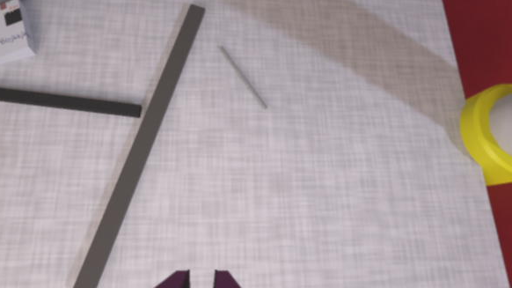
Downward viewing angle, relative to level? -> About 72 deg.
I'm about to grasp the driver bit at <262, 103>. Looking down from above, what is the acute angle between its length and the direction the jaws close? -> About 56 deg.
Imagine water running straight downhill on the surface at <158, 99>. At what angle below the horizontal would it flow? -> About 0 deg.
